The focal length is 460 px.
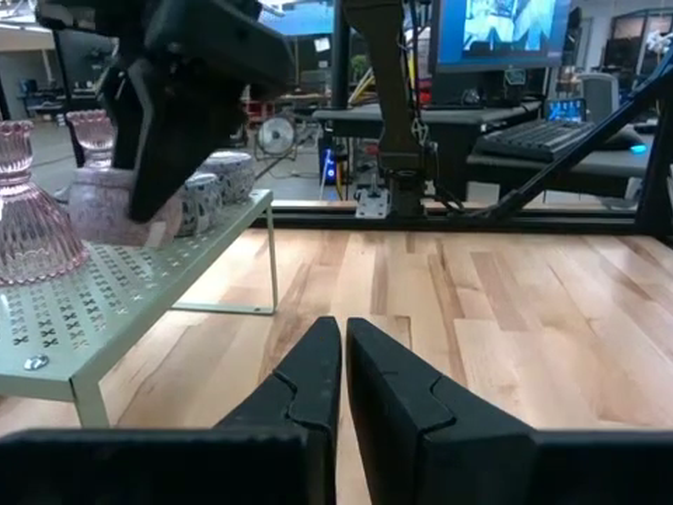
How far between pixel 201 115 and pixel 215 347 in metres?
0.290

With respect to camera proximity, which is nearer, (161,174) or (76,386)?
(76,386)

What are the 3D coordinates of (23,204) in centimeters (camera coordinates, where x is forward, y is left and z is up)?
(26.5, 19.4, 3.0)

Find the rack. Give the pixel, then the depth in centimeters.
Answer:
(59,316), 22.6 centimeters

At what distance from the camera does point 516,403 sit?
38.0cm

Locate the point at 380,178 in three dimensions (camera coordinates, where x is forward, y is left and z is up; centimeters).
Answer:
(80.2, -7.5, 12.8)

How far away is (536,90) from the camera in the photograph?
134.8cm

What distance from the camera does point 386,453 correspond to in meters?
0.075

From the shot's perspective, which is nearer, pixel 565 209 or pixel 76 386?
pixel 76 386

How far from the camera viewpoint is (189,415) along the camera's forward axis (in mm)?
362

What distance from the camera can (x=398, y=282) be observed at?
0.593m

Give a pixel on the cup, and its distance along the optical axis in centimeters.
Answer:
(21,212), 26.4 centimeters

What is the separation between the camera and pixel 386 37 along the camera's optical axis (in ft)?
1.869

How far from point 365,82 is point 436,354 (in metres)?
1.062

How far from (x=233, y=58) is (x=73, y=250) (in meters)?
0.174

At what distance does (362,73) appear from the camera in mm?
1348

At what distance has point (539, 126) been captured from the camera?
3.808 feet

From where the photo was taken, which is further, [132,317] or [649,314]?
[649,314]

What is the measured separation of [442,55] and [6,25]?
436.7cm
